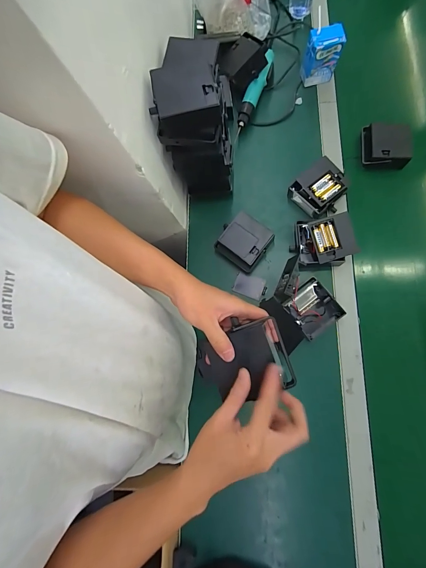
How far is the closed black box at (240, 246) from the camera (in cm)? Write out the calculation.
Edges: (258, 221), (230, 261)
Physical size ≈ 9.8 cm
Size in the image = √((258 − 230)² + (261 − 221)²) = 49 px
Focal length ≈ 280 px
Distance = focal length × physical size / size in the image = 280 × 9.8 / 49 = 56.0 cm
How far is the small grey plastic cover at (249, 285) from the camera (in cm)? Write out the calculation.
Edges: (234, 281), (265, 292)
Physical size ≈ 6.7 cm
Size in the image = √((265 − 234)² + (292 − 281)²) = 33 px
Distance = focal length × physical size / size in the image = 280 × 6.7 / 33 = 56.8 cm
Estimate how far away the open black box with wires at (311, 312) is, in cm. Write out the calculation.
Edges: (299, 287), (329, 326)
Physical size ≈ 9.2 cm
Size in the image = √((329 − 299)² + (326 − 287)²) = 49 px
Distance = focal length × physical size / size in the image = 280 × 9.2 / 49 = 52.6 cm
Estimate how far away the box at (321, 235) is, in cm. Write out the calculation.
Edges: (291, 250), (355, 237)
Physical size ≈ 12.7 cm
Size in the image = √((355 − 291)² + (250 − 237)²) = 65 px
Distance = focal length × physical size / size in the image = 280 × 12.7 / 65 = 54.7 cm
